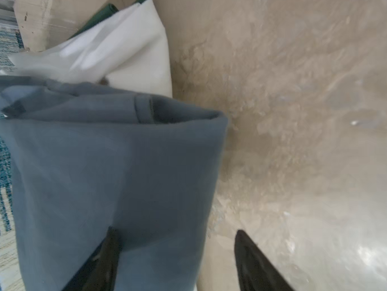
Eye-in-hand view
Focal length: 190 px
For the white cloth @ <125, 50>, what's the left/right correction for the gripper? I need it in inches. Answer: 1.1 in left.
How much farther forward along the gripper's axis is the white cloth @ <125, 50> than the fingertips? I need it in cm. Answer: 5.7 cm.
